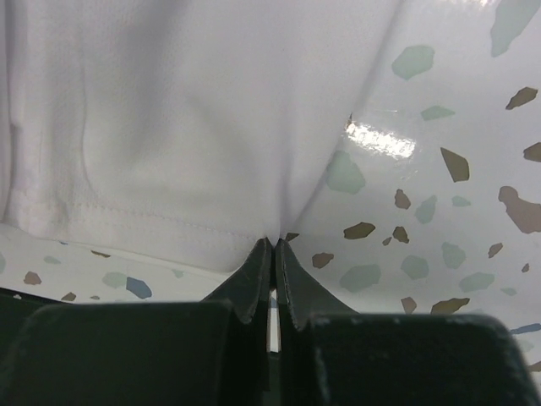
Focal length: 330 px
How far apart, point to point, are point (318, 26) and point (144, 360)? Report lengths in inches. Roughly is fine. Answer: roughly 4 in
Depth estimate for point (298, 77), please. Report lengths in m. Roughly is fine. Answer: roughly 0.12 m
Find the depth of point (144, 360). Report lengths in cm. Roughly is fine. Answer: roughly 3 cm
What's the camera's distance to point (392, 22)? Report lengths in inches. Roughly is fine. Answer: roughly 4 in
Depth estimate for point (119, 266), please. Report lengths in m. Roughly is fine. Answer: roughly 0.17 m
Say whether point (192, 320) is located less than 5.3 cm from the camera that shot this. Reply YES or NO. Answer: YES
